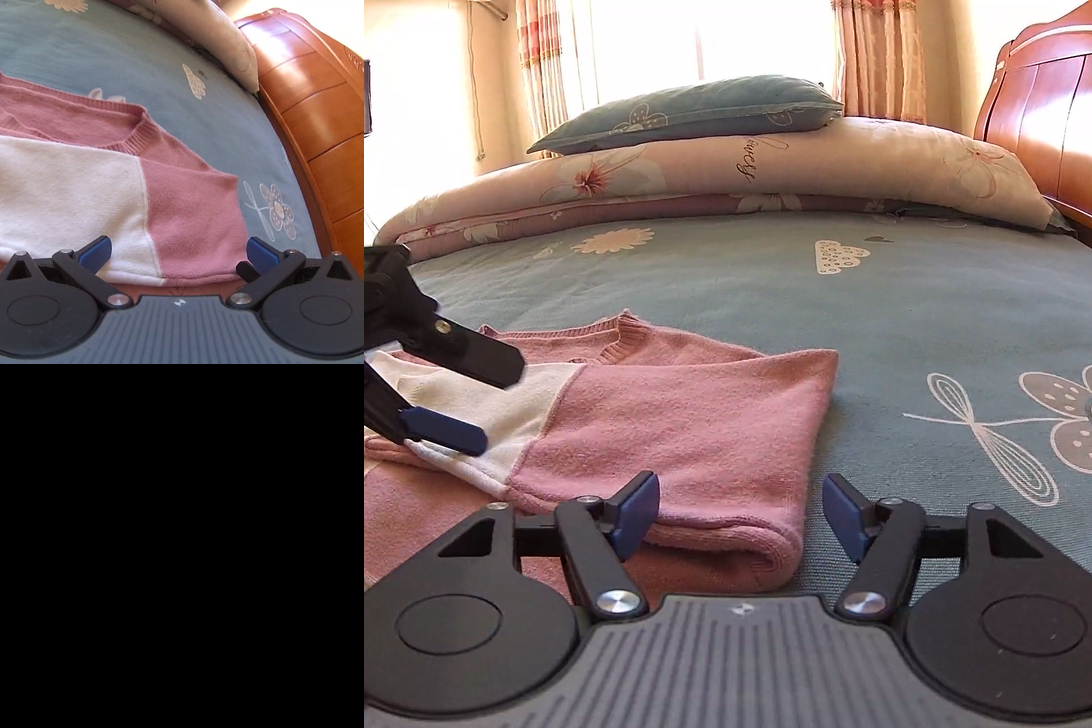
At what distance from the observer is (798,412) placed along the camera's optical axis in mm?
218

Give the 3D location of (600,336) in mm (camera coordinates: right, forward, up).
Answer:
(-110, 348, 24)

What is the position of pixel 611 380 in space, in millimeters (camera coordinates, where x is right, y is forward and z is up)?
(-76, 266, -11)

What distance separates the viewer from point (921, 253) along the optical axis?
1.606 ft

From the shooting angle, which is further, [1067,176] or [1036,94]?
[1036,94]

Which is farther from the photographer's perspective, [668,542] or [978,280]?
[978,280]

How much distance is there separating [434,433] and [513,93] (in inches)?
115.26

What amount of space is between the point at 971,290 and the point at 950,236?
0.232 metres

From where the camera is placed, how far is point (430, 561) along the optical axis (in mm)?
57

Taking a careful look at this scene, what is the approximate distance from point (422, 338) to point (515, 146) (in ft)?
9.673

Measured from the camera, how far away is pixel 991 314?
0.334 meters

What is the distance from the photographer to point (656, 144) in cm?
75.5

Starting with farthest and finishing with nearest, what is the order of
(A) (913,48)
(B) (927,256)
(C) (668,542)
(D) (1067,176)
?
(A) (913,48)
(D) (1067,176)
(B) (927,256)
(C) (668,542)

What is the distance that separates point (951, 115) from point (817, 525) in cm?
235.6

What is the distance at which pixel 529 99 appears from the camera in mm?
2040

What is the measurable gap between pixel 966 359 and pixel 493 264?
77.2 cm

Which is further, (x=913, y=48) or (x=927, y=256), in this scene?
(x=913, y=48)

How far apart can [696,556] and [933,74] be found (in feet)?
7.890

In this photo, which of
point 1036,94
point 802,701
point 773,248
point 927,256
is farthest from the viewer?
point 1036,94

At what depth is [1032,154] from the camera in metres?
0.762

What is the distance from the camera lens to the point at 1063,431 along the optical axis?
0.649ft

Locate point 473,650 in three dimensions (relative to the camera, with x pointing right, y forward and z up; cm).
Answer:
(-3.6, 4.0, -3.9)

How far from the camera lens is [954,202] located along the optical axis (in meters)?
0.644
